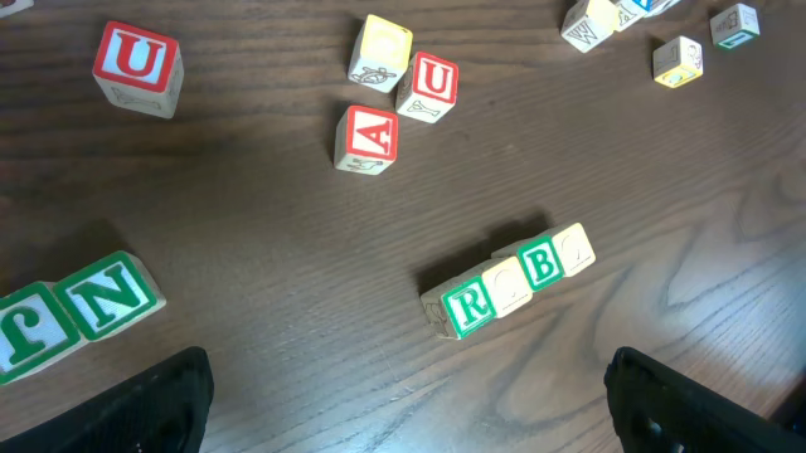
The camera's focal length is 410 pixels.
**Question:** Which sits closer to the frame's left border: the yellow cube at (x=678, y=57) or the green-faced cube at (x=110, y=295)?
**Answer:** The green-faced cube

**Question:** Flicking between left and right images of a stereo camera here, which would appear to jump more: the green-faced cube at (x=110, y=295) or the yellow cube at (x=678, y=57)?
**Answer:** The green-faced cube

**Question:** To shift a digital zoom from framing the green-faced cube at (x=110, y=295) to framing the yellow cube at (x=678, y=57), which horizontal direction must the view pan in the image, right or left?
**Answer:** Right

**Question:** Compared with the yellow cube at (x=678, y=57), does the green-faced cube at (x=110, y=295) have more room between it and the photo's bottom edge?
**Answer:** No

